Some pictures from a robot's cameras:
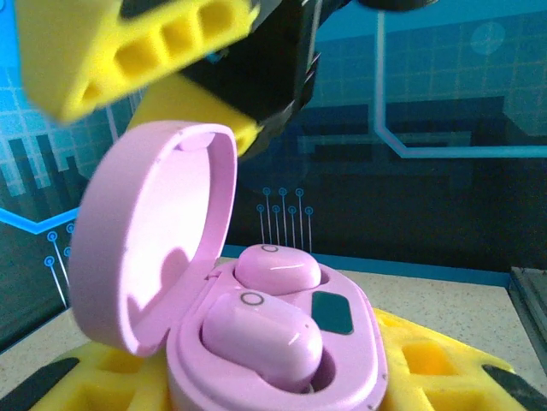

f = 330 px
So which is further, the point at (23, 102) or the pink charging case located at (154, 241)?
The point at (23, 102)
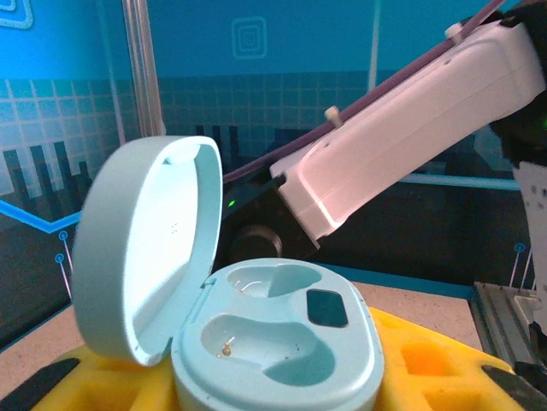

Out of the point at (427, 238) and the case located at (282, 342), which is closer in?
The case located at (282, 342)
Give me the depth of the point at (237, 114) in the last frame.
72.6 cm
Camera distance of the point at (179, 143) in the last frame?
6.0 cm
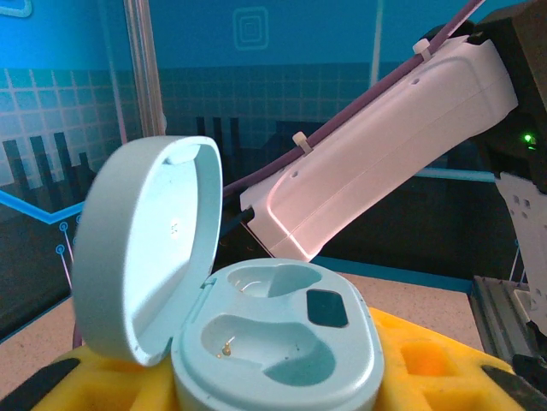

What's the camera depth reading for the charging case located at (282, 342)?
6.3 cm
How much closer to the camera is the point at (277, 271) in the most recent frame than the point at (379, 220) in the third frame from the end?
55.0 cm
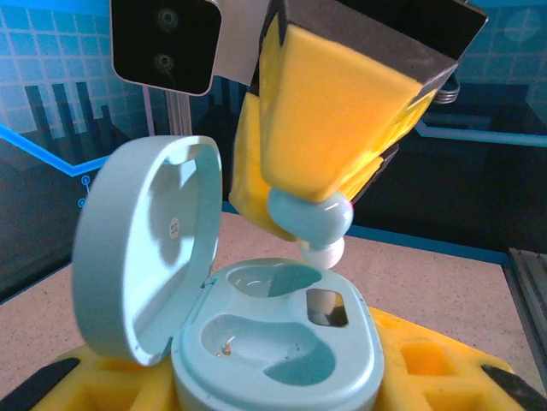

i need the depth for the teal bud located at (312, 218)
7.6 cm
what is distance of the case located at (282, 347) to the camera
6.2 cm
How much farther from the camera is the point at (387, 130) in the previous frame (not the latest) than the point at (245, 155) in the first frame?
4.3 cm
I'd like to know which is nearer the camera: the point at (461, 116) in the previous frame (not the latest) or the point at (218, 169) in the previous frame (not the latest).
The point at (218, 169) in the previous frame (not the latest)
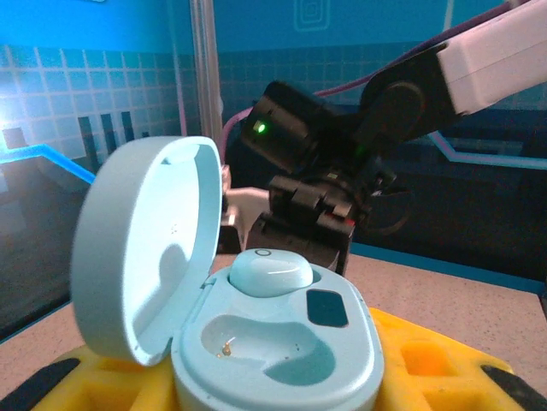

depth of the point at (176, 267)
8.5 cm
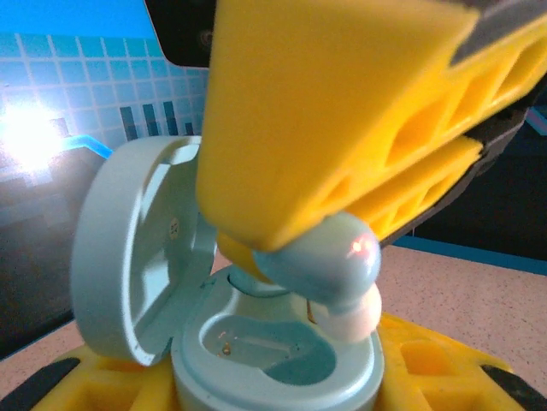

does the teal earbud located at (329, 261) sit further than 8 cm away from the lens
No
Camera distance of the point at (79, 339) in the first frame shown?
50.1 cm
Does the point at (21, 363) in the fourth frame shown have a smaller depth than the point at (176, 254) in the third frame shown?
No
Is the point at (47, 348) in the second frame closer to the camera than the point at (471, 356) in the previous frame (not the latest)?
No
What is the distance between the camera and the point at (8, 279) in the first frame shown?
51.8 cm
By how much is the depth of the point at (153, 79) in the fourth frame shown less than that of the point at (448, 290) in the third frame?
47.5 cm
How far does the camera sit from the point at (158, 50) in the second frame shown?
74.1 cm
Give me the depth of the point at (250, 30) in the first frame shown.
9.8 cm
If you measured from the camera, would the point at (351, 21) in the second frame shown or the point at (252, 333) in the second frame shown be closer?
The point at (252, 333) in the second frame shown
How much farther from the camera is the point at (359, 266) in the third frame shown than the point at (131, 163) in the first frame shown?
67.8 cm
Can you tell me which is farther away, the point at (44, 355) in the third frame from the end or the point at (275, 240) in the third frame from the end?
The point at (275, 240) in the third frame from the end
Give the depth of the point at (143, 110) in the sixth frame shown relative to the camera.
58.2 cm
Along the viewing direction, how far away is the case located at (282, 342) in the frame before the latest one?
6.1 cm
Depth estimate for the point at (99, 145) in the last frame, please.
53.0 cm
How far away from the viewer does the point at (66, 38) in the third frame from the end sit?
54.4 cm
